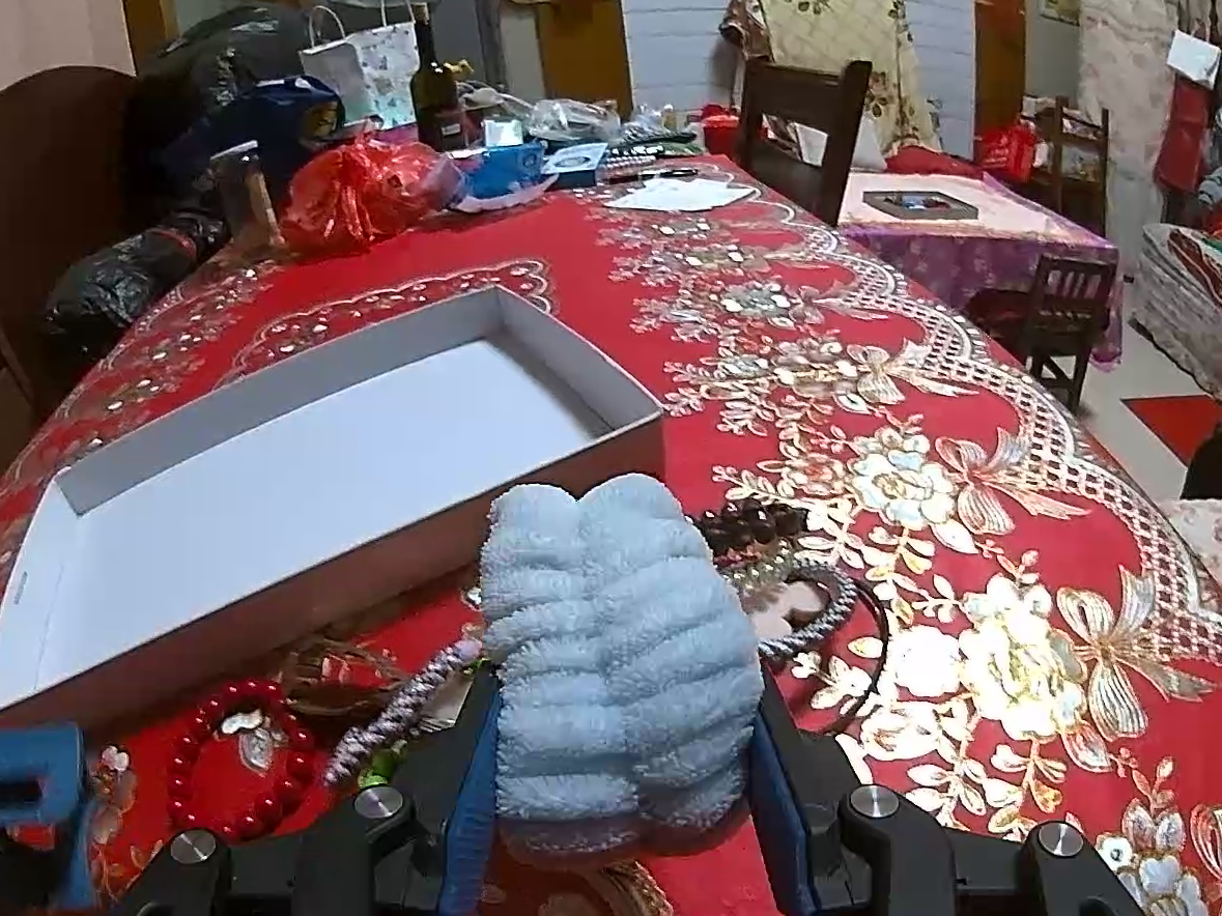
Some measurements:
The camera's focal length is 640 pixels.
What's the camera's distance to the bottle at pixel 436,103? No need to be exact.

0.85 meters

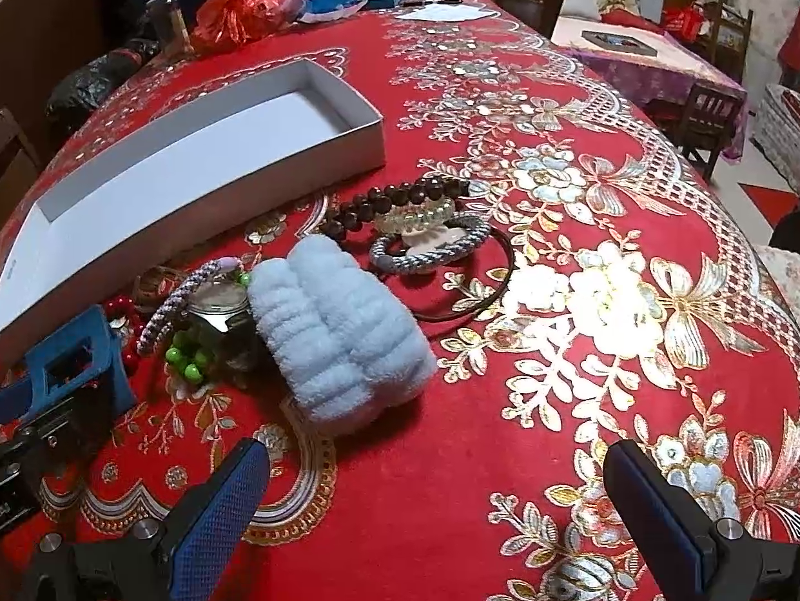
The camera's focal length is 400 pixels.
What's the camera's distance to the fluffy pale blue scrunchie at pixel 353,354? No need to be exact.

0.13 meters

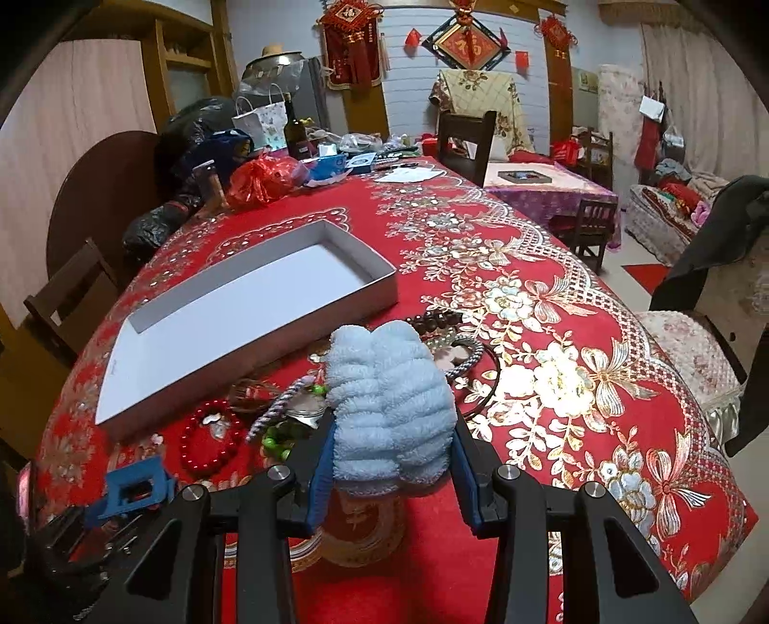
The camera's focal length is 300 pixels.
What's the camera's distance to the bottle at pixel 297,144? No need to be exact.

0.84 meters

